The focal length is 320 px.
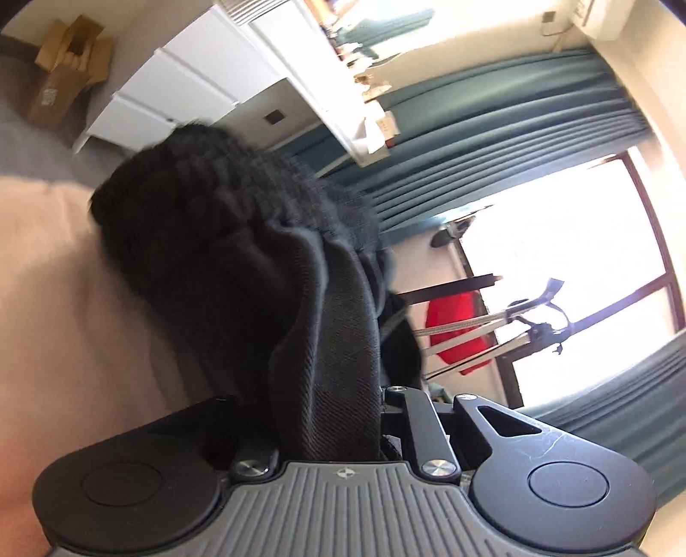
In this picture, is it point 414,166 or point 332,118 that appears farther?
point 414,166

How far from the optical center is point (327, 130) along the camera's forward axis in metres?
1.629

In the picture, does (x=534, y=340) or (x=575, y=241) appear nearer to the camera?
(x=534, y=340)

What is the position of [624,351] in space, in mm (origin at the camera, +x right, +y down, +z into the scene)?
(1678, 320, 1409)

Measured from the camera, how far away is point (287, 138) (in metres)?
1.686

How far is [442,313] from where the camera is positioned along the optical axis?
1228 millimetres

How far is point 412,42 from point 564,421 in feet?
6.681

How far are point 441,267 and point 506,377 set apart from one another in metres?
0.720

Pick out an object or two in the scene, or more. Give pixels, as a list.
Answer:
- bright window (557,239)
- cardboard box (64,72)

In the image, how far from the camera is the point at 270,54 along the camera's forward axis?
2.249ft

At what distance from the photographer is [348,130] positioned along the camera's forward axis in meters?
1.219

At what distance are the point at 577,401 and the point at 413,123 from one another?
173.3cm

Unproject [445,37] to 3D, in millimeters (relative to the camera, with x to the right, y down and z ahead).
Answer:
(484, -1311, 1169)

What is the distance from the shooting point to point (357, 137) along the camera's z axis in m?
1.281

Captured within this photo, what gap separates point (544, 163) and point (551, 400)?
4.119ft

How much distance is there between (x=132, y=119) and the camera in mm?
670

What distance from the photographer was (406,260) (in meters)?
1.696
